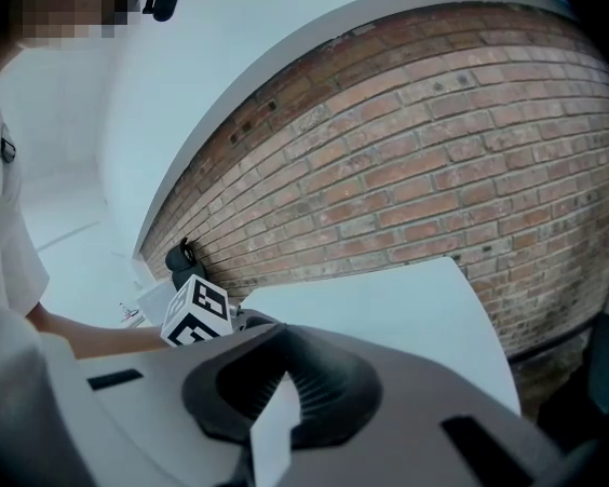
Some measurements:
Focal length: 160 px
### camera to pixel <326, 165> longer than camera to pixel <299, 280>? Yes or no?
No.

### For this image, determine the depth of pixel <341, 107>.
36 centimetres.

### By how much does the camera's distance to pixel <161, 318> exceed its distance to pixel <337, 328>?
45 centimetres.

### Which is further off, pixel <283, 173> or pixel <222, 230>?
Pixel <222, 230>.

